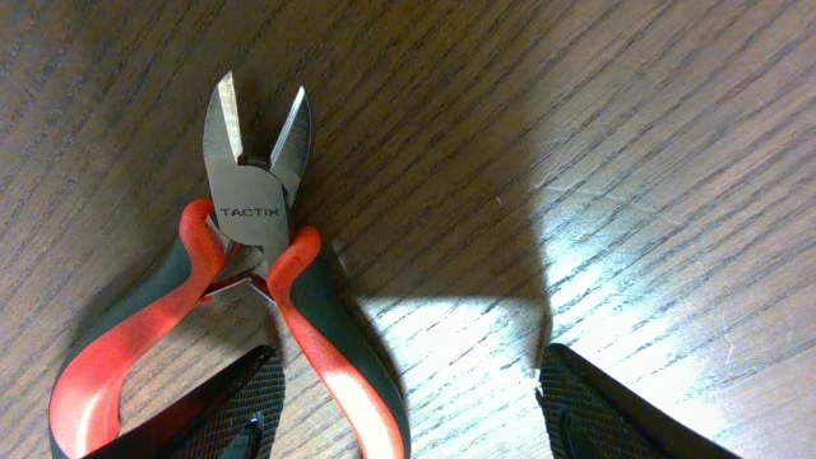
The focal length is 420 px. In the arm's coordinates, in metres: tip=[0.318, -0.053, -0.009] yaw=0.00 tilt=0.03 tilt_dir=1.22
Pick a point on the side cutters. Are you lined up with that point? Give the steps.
Side cutters: pixel (249, 217)
Where the gripper would land: (403, 363)
Offset right in the image ≈ -0.028 m
Offset up in the image ≈ 0.042 m
Image right, in the arm's axes = (cos(yaw), sin(yaw)) = (cos(0.00), sin(0.00)) = (1.000, 0.000)
Image up, in the arm's axes = (-sin(yaw), cos(yaw)) = (0.000, 1.000)
Move = offset right * image right + offset up * image up = -0.028 * (1.000, 0.000) + 0.042 * (0.000, 1.000) = (-0.028, 0.042) m
Target = tip + move = (0.318, -0.053) + (-0.028, 0.042) = (0.290, -0.011) m
Length of the move = sqrt((-0.028)^2 + 0.042^2) = 0.050 m
Lined up (within 0.02 m)? 0.050 >= 0.02, so no
